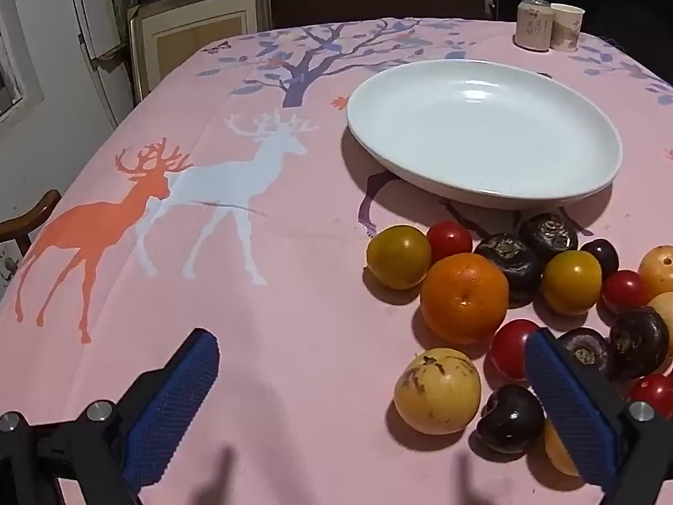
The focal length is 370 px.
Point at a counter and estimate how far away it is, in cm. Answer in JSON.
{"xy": [285, 467], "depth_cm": 14.7}
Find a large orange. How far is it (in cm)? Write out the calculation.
Position in the image: (464, 297)
Edge pixels: (420, 299), (509, 299)
Apparent size = 509 - 420 = 89 px
Real size ≈ 4.6 cm
Distance = focal length * real size / apparent size = 370 * 4.6 / 89 = 19.1 cm
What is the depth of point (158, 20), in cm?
119.7
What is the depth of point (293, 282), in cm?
22.9
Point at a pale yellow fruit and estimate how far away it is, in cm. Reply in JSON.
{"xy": [437, 391], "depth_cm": 14.2}
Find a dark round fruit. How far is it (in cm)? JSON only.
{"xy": [510, 418], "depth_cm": 14.1}
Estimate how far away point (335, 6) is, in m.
1.258
